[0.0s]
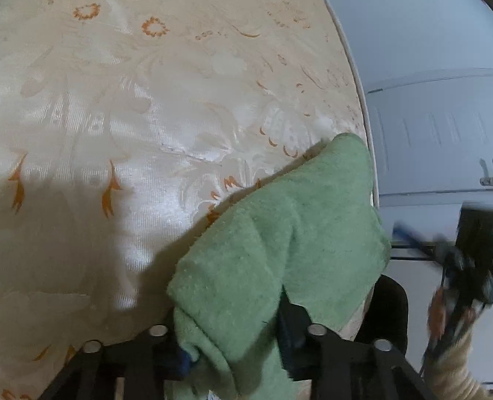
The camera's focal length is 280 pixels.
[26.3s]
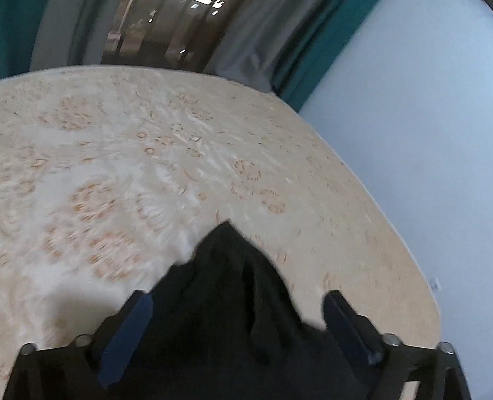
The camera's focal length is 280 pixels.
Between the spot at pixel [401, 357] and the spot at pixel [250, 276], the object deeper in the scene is the spot at pixel [250, 276].
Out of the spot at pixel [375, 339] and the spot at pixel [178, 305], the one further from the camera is the spot at pixel [178, 305].
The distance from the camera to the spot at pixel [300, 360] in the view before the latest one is 2.6 inches.
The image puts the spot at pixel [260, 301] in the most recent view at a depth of 8.5 inches.
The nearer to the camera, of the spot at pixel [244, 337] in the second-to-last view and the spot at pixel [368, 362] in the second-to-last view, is the spot at pixel [368, 362] in the second-to-last view.
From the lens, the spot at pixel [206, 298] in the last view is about 7.8 inches away.
